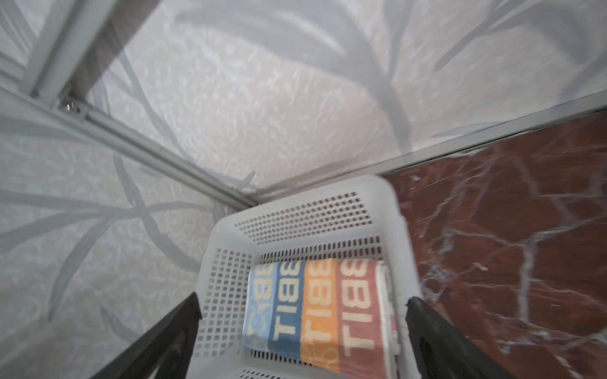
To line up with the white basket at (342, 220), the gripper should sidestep right.
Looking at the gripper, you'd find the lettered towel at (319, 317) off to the right in this shot.
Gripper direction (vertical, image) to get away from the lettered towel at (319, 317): up.
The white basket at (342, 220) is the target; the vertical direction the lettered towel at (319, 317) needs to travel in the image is up.
